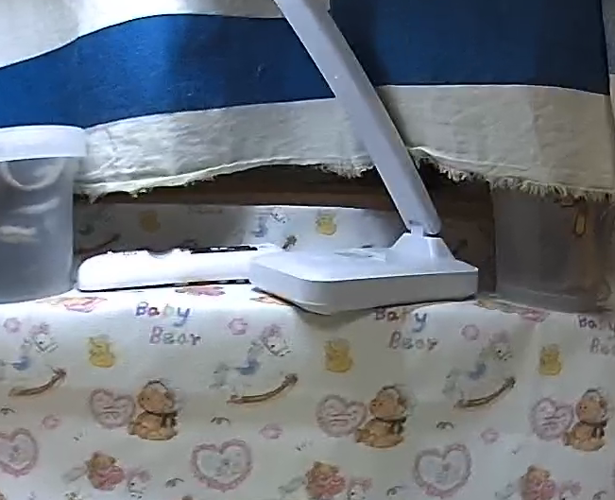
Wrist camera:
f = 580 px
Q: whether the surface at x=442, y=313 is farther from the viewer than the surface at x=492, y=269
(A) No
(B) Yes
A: A
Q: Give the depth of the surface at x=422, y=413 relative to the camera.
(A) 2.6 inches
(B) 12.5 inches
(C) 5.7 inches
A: B
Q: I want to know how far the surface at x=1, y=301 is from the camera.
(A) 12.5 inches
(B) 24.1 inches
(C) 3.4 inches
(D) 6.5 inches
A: A
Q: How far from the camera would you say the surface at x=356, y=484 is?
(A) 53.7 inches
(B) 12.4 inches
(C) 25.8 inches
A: B
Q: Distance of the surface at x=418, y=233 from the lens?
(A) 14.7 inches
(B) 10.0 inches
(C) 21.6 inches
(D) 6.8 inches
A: A
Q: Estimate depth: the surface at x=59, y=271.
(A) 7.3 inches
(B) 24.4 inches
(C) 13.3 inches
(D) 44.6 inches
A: C
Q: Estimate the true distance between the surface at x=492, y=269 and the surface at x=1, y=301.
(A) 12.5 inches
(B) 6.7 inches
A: A
